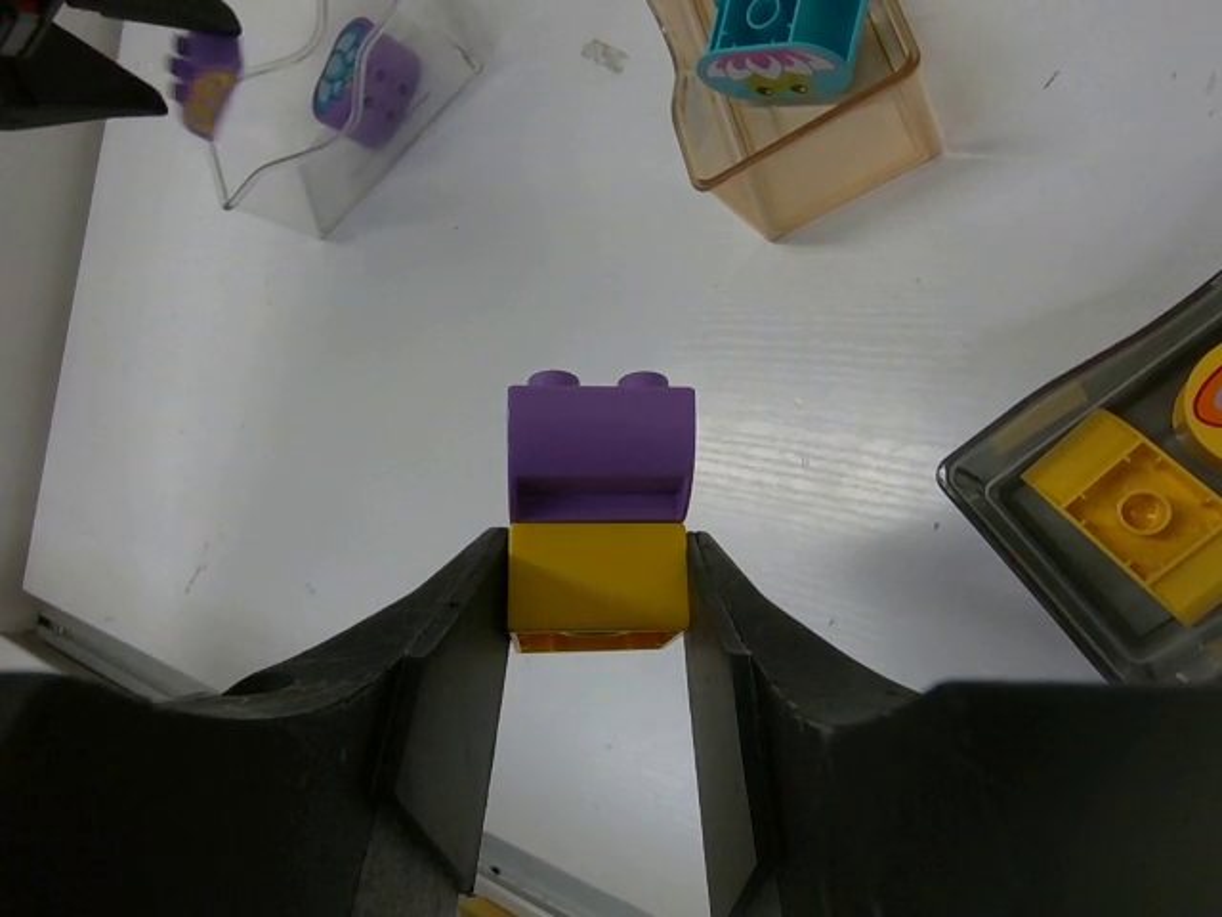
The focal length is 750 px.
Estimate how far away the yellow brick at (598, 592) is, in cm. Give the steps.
Physical size ≈ 2.3 cm
Opposite edges: (598, 524), (598, 648)
Size in pixels = 648 - 524 = 124 px
Depth = focal length * physical size / size in pixels = 750 * 2.3 / 124 = 13.9 cm
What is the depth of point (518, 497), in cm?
12.9
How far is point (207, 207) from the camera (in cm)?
55.3
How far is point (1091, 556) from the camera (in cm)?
23.5
